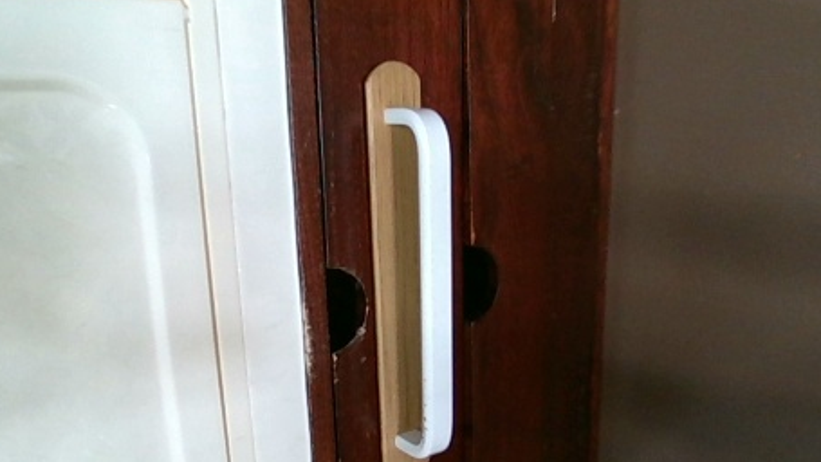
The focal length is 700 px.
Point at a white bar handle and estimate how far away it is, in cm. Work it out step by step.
Position in the image: (430, 441)
Opposite edges: (416, 109), (428, 456)
Size in pixels = sqrt((428 - 416)**2 + (456 - 109)**2) = 347 px
True size ~ 16.3 cm
Distance from the camera = focal length * true size / size in pixels = 700 * 16.3 / 347 = 32.9 cm
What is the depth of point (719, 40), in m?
0.34
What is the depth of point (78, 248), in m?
0.26
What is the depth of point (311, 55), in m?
0.29
